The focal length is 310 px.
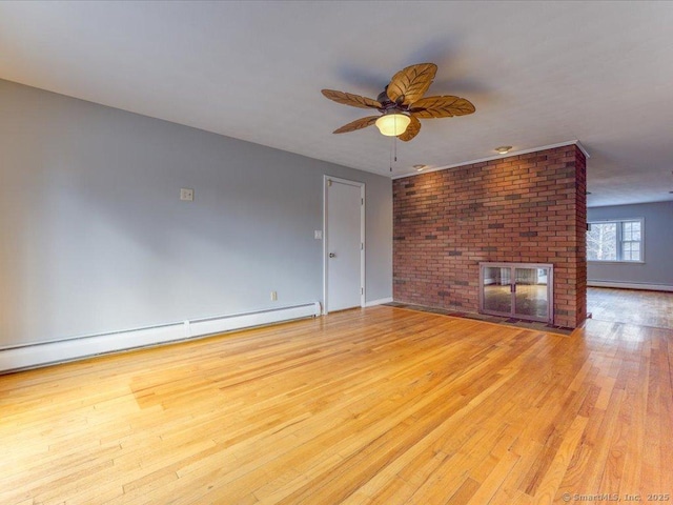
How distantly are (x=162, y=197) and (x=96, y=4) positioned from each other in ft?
6.02

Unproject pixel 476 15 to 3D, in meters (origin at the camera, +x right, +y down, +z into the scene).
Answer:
(0.80, -1.35, 1.79)

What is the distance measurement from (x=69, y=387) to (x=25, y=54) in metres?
2.39

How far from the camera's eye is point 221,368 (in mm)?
2676

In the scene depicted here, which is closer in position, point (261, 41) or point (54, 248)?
point (261, 41)

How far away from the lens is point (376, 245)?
18.8 feet

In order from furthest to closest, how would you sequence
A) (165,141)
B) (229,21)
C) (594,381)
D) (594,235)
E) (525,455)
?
1. (594,235)
2. (165,141)
3. (594,381)
4. (229,21)
5. (525,455)

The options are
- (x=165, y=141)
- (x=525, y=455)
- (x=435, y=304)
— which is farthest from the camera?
(x=435, y=304)

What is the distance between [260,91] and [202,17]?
864 millimetres

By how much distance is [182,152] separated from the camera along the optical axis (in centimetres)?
346

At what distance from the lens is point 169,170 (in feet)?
11.1

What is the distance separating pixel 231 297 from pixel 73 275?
1.52 meters

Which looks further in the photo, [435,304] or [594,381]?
[435,304]

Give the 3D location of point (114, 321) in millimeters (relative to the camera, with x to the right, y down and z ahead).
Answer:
(-2150, 666, 3033)

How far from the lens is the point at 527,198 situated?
4320 millimetres

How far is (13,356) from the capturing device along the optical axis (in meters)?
2.54

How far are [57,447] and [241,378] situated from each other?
1.11 meters

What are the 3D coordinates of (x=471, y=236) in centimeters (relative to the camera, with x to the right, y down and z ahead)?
(212, -26, 493)

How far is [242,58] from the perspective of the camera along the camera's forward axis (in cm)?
223

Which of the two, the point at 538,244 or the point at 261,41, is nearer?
the point at 261,41

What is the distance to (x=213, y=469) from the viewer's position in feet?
4.79

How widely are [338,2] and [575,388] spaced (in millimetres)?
2970

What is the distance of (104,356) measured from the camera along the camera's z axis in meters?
2.94
